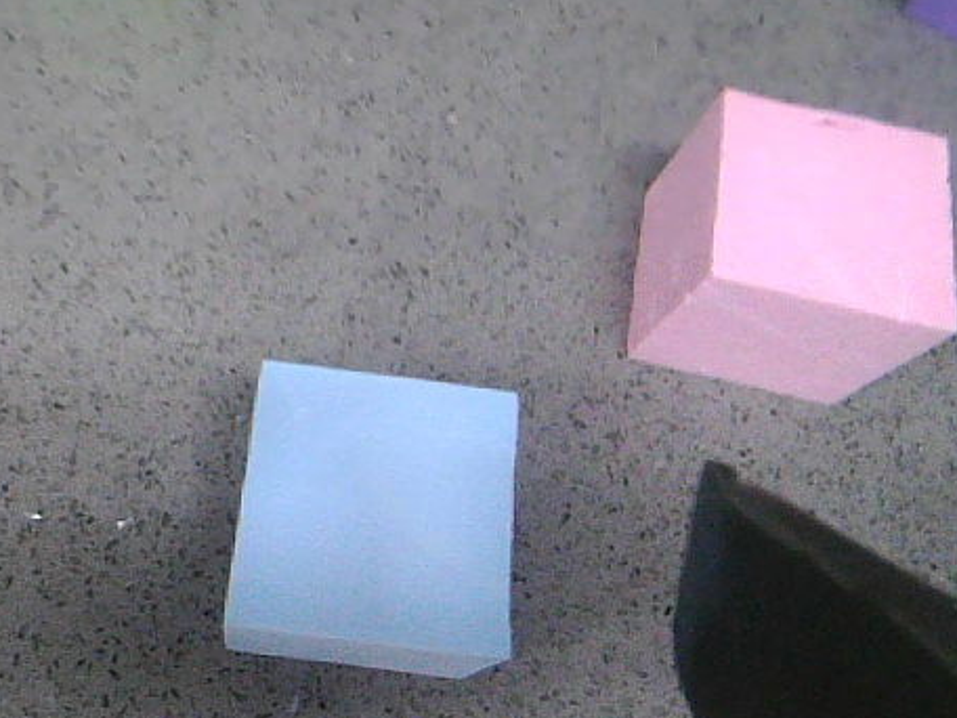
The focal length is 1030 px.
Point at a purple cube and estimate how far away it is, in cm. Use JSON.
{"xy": [953, 1], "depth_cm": 35.9}
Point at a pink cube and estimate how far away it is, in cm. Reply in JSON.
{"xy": [796, 273], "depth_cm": 25.9}
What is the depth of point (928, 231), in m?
0.268
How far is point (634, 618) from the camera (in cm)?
28.2
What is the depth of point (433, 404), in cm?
23.9
